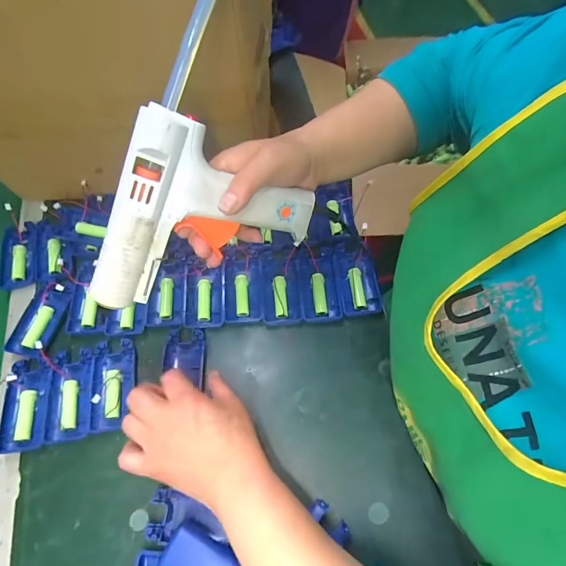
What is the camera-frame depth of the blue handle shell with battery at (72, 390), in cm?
40.8
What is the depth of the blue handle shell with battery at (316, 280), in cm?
45.4
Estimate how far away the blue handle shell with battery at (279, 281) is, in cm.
45.4
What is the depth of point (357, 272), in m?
0.446
